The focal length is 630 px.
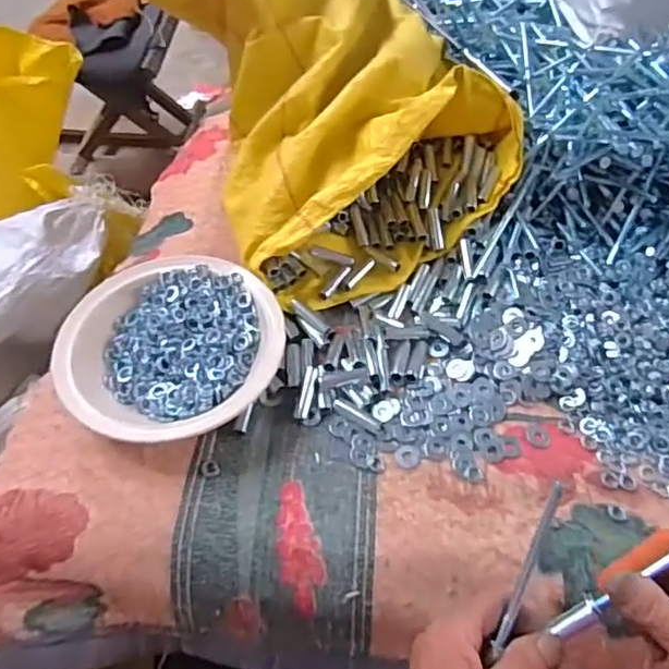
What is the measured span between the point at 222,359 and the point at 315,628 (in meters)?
0.20

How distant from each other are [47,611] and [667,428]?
18.91 inches

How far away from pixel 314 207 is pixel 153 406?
0.693ft

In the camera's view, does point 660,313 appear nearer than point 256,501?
No

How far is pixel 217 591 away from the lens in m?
0.46

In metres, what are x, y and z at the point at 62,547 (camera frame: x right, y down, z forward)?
(-0.184, 0.141, 0.466)

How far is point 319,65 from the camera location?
595 millimetres

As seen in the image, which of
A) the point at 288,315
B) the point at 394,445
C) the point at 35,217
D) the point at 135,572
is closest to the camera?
the point at 135,572

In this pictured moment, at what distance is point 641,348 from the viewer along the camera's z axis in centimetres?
53.8

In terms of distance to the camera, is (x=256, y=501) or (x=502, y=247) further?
(x=502, y=247)

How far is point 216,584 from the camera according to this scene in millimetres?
463

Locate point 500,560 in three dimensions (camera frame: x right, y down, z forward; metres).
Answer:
(0.116, 0.153, 0.455)

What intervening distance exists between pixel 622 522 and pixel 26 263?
72.5 centimetres

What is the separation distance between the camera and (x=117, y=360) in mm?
527

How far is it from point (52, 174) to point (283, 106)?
43.5 centimetres

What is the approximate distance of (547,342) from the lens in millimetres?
552

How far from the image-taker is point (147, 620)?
0.48 meters

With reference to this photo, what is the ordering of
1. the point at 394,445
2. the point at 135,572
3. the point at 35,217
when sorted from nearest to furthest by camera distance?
the point at 135,572 → the point at 394,445 → the point at 35,217

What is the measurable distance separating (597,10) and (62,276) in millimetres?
718

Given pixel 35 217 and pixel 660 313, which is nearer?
pixel 660 313

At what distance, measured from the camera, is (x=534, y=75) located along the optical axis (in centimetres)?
66.4

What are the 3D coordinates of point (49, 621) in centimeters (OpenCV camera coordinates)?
(-19.3, 19.2, 47.5)

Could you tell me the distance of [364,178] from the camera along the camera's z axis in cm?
54.8
